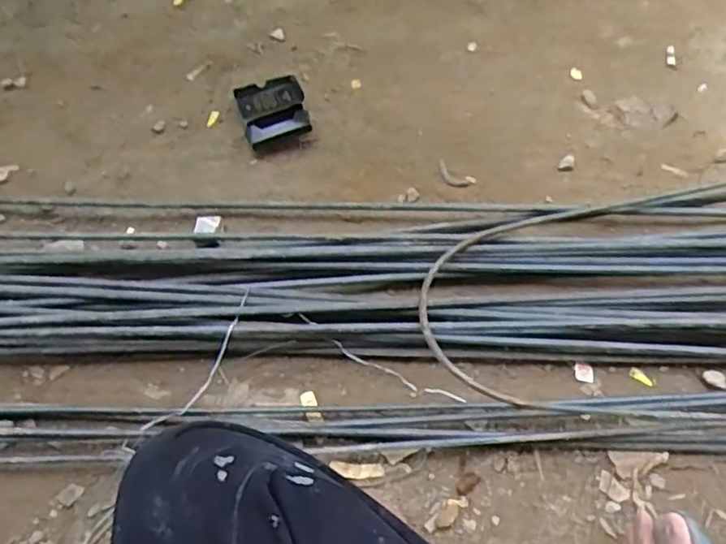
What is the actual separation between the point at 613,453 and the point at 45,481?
1.938ft

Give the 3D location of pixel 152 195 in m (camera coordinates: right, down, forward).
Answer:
(-0.289, -0.105, 0.878)

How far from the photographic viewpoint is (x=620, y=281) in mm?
743

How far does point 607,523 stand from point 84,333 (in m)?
0.586

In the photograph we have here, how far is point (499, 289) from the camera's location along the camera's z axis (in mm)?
729

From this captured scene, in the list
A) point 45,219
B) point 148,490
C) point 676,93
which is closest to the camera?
point 148,490

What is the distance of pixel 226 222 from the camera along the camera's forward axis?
825 millimetres

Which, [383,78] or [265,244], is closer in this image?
[265,244]

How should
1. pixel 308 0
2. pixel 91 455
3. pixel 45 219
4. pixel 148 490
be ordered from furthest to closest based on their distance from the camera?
pixel 308 0, pixel 45 219, pixel 91 455, pixel 148 490

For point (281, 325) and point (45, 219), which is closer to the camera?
point (281, 325)

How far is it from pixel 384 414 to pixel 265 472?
265mm

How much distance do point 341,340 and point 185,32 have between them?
23.03 inches

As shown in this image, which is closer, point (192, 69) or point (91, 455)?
point (91, 455)

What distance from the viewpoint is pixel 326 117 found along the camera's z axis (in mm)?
911

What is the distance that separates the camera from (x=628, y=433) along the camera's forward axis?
0.658 meters

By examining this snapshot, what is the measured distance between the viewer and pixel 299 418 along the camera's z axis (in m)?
0.696

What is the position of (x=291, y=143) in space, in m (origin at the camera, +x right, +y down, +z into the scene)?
(-0.099, -0.177, 0.882)

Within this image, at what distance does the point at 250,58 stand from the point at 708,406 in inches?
30.19

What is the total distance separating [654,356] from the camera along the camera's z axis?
71.3 centimetres

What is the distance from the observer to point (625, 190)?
2.815 ft

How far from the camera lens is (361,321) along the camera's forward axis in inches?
28.21

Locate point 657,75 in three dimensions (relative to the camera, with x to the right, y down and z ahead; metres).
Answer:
(0.434, -0.289, 0.944)

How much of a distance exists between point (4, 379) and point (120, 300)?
0.511 feet
